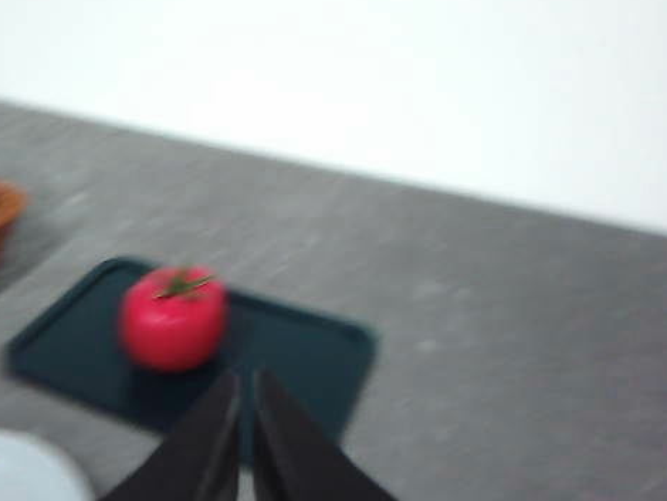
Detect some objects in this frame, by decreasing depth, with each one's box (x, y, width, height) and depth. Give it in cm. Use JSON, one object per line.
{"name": "dark green tray", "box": [9, 258, 366, 206], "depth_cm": 51.0}
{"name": "red tomato", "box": [119, 265, 107, 107], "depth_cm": 44.8}

